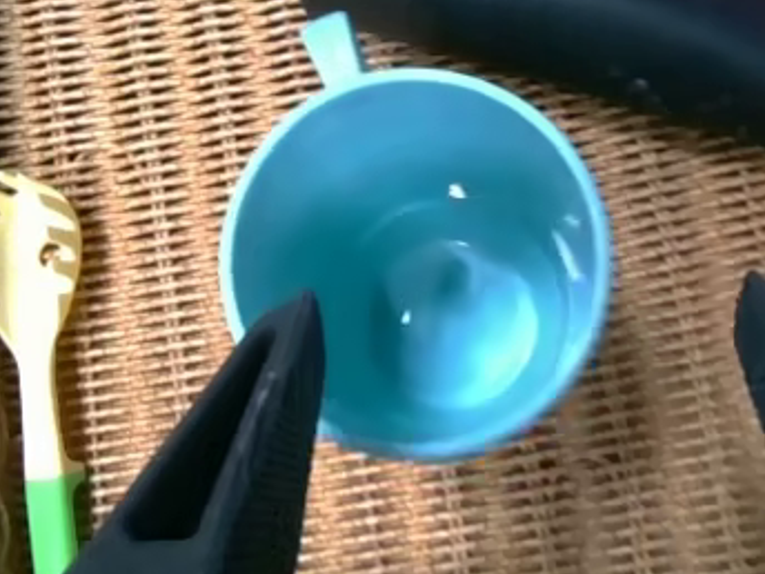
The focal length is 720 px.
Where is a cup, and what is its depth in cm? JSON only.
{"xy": [419, 270], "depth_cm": 23.6}
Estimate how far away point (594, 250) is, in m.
0.141
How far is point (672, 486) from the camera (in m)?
0.231
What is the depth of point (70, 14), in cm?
25.6
